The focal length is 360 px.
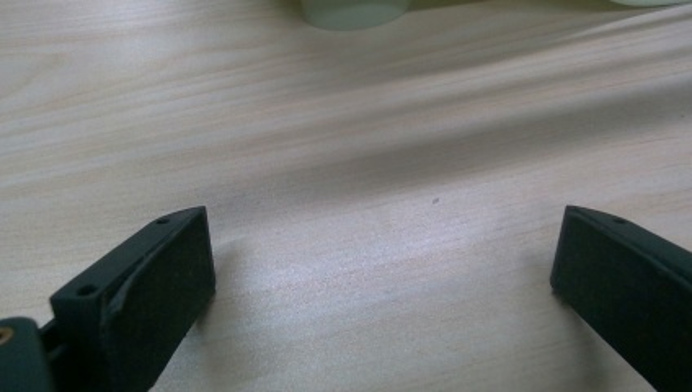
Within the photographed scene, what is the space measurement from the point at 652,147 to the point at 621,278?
78 mm

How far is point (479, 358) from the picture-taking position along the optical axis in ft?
0.294

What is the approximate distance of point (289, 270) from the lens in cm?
10.0

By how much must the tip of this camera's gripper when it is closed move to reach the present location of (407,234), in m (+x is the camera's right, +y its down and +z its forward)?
(0.008, 0.004, -0.009)

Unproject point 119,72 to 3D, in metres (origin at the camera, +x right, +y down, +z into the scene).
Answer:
(-0.086, -0.047, 0.134)

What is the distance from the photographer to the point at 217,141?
120 millimetres

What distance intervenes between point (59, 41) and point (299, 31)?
96mm

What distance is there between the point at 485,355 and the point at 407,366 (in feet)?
0.067

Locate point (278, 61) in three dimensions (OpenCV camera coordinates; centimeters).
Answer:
(-2.6, -5.2, 13.6)

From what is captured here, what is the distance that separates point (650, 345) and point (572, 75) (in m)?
0.105

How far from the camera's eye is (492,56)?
138mm

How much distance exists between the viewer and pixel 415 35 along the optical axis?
14.3 centimetres

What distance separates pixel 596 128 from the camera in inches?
4.81

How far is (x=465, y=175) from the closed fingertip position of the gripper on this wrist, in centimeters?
3.2

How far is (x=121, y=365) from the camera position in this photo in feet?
0.186

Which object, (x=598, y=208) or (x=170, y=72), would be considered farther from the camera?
(x=170, y=72)

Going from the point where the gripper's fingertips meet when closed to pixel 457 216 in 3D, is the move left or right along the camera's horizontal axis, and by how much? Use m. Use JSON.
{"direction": "right", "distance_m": 0.024}

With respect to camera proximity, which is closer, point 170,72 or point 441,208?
point 441,208

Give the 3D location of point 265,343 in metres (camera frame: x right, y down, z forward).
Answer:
(-0.021, 0.038, 0.091)

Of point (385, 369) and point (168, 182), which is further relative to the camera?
point (168, 182)

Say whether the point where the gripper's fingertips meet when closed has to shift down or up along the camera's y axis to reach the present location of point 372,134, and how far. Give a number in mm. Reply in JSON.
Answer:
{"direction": "up", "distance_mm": 28}

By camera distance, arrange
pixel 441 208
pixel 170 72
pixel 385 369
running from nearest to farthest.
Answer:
pixel 385 369
pixel 441 208
pixel 170 72

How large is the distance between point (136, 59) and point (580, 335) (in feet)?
0.573

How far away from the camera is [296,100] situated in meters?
0.128

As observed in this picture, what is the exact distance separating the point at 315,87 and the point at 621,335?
0.112 metres

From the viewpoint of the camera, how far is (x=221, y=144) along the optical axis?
0.390 ft

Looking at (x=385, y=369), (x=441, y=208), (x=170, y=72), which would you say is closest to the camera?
(x=385, y=369)
